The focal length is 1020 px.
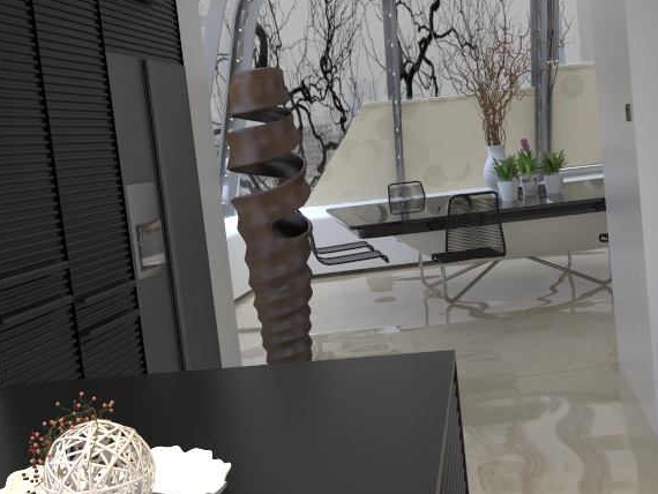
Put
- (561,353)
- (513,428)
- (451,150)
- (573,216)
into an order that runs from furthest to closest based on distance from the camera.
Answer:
1. (451,150)
2. (573,216)
3. (561,353)
4. (513,428)

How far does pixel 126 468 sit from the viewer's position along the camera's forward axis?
4.58 feet

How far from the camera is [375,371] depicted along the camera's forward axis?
205 cm

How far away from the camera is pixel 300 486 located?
54.7 inches

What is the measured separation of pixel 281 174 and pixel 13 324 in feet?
11.2

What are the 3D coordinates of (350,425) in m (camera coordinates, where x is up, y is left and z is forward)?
(-0.29, -0.04, 1.67)

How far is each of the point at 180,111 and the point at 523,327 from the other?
2.92 metres

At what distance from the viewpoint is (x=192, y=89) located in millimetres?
5340

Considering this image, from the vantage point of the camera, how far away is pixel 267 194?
19.7ft

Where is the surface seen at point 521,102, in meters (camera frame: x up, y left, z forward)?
(1.53, -2.03, 10.81)

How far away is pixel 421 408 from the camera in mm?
1726

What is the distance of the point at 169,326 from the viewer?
4630mm

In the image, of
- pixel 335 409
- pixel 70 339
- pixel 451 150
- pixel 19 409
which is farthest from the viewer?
pixel 451 150

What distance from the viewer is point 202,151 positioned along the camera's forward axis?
5.42 metres

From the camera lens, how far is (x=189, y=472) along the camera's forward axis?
1.44 m

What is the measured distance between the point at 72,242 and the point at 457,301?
4.84 metres

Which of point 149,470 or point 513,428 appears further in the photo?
point 513,428

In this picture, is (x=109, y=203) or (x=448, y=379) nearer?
(x=448, y=379)

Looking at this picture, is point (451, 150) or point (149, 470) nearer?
point (149, 470)

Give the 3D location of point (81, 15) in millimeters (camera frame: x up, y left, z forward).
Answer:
(899, 962, 4008)

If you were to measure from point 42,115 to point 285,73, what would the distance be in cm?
708

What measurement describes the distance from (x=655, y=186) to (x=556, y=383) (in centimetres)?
156

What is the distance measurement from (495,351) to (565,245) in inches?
80.7
